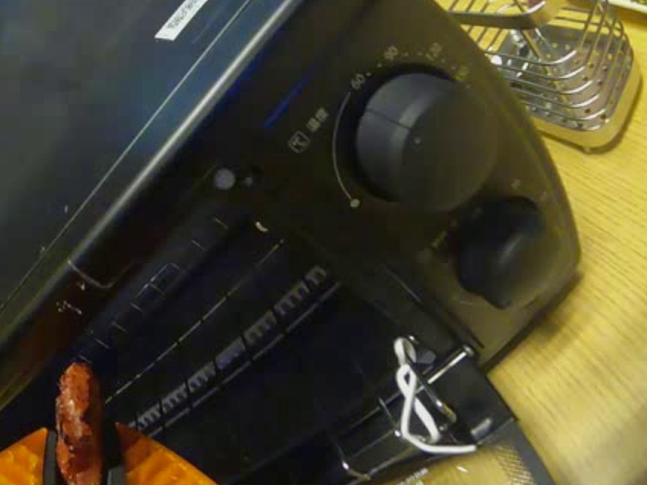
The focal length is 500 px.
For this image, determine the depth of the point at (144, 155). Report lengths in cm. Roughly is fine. Estimated at 11 centimetres.
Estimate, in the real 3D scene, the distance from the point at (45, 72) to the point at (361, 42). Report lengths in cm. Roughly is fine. roughly 35 centimetres
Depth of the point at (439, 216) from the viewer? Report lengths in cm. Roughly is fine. I'd say 15 centimetres.
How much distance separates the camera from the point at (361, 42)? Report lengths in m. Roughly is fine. Maybe 0.11 metres.
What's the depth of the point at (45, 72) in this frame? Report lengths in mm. Its depth is about 341 millimetres.
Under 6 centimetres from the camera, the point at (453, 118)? No.
